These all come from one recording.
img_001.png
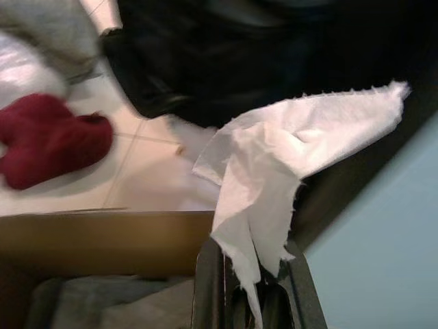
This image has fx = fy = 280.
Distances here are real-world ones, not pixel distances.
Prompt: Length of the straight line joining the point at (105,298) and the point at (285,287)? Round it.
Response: 24 inches.

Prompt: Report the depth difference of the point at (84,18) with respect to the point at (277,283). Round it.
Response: 38 inches.

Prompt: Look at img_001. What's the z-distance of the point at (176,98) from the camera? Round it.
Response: 19 inches.

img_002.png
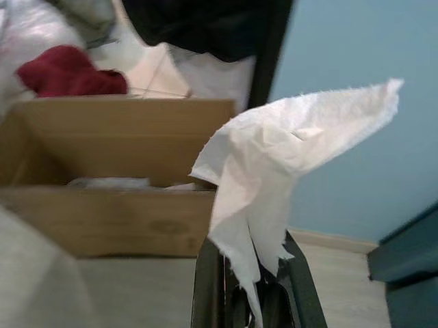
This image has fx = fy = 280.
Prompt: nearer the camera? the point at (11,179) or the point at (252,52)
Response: The point at (11,179).

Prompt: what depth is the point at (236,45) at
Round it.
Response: 23 inches.

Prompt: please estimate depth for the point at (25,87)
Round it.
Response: 39 inches.

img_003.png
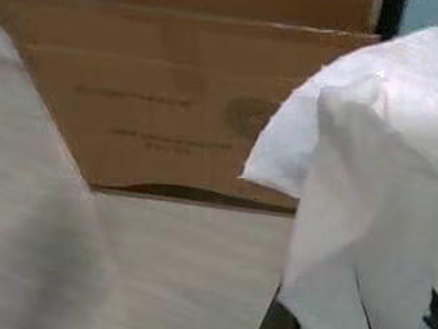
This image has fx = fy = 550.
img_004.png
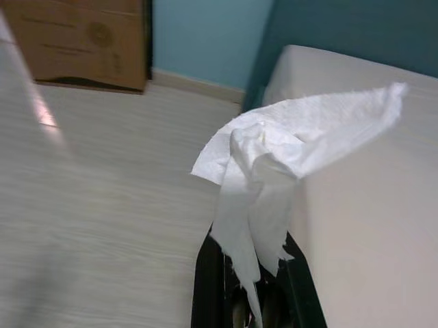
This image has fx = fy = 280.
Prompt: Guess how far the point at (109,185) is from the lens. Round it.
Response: 35 inches.

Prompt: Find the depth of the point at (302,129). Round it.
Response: 4 inches.

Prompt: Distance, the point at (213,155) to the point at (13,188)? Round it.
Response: 38 inches.

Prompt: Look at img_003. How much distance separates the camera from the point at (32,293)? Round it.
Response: 34 inches.

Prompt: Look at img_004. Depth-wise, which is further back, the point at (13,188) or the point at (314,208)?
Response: The point at (13,188).

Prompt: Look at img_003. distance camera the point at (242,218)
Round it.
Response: 35 inches.

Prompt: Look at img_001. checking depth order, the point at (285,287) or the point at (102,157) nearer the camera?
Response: The point at (285,287).

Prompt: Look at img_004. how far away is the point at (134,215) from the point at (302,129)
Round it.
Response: 33 inches.

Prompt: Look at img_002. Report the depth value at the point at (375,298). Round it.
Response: 30 inches.

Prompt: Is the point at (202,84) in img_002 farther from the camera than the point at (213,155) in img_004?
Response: Yes.

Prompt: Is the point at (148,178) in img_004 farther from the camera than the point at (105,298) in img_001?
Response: Yes.

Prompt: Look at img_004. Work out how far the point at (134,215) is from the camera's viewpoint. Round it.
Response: 34 inches.

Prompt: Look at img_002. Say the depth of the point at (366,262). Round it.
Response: 31 inches.

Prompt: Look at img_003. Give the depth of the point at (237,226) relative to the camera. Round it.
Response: 35 inches.

